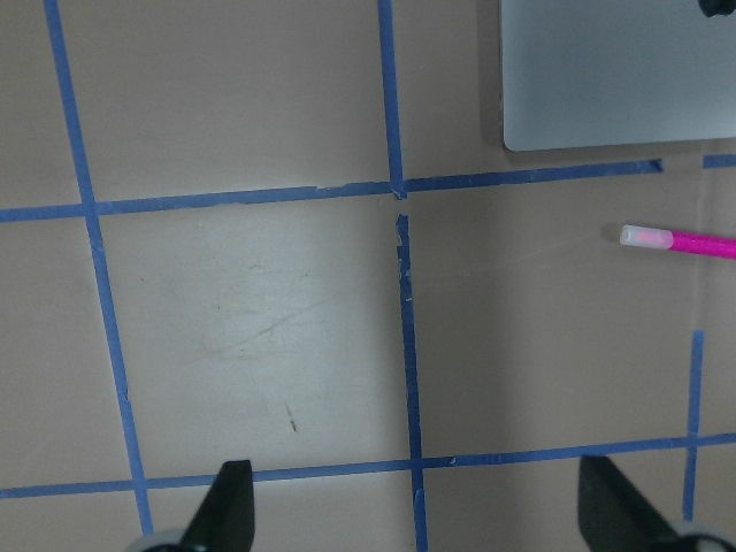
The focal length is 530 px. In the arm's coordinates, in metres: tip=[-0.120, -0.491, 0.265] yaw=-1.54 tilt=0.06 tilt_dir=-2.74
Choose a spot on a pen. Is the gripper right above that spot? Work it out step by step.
Pen: pixel (679, 240)
Spot straight below the gripper: (381, 292)
Gap right in the picture ≈ 0.233 m
Gap up in the picture ≈ 0.038 m
Picture right, in the arm's axes = (cos(yaw), sin(yaw)) = (cos(-1.54), sin(-1.54)) = (0.031, -1.000)
Picture up, in the arm's axes = (-sin(yaw), cos(yaw)) = (1.000, 0.031)
Move = gap right · picture right + gap up · picture up = 0.233 · (0.031, -1.000) + 0.038 · (1.000, 0.031) = (0.045, -0.232) m
Goal = tip + move = (-0.120, -0.491) + (0.045, -0.232) = (-0.075, -0.723) m
Distance to move = √(0.045² + (-0.232)²) = 0.236 m
Lined up (within 0.02 m)? 0.236 ≥ 0.02, so no
